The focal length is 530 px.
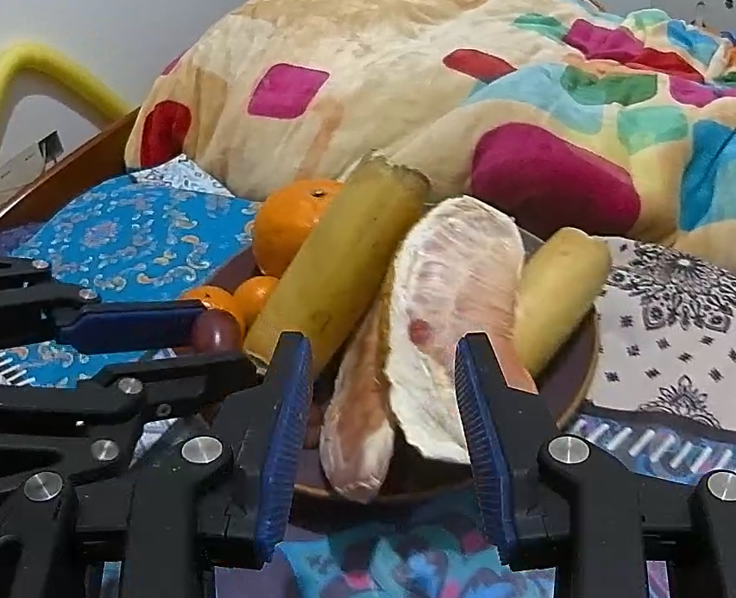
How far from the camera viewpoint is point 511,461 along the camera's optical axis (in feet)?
0.262

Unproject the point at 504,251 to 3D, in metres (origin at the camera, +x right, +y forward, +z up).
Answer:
(0.053, 0.203, 0.018)

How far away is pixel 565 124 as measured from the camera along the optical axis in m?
0.449

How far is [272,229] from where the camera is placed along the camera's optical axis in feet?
0.829

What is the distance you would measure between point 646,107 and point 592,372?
1.371ft

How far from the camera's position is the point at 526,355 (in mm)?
190

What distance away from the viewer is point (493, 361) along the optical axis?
0.108 metres

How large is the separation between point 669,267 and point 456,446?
0.187 m

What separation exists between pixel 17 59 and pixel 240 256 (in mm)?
1137

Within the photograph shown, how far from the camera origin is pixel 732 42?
0.739 meters

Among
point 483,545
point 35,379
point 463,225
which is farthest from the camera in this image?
point 35,379

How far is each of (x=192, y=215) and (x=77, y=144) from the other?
118.7 cm

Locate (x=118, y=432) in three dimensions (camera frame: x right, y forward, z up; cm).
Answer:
(-6.4, 12.5, -3.6)

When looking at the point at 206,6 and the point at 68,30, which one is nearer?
the point at 68,30

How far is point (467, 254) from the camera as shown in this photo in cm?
19.7

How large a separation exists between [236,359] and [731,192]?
0.458m

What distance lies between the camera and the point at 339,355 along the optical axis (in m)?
0.227

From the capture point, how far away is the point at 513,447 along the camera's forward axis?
0.274 ft

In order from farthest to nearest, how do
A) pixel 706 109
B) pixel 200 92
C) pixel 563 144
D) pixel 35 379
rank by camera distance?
pixel 200 92, pixel 706 109, pixel 563 144, pixel 35 379

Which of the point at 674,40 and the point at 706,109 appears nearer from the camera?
the point at 706,109

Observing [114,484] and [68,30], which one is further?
[68,30]

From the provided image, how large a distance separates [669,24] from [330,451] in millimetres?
957

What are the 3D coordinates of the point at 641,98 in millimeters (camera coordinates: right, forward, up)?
(310, 513, 216)
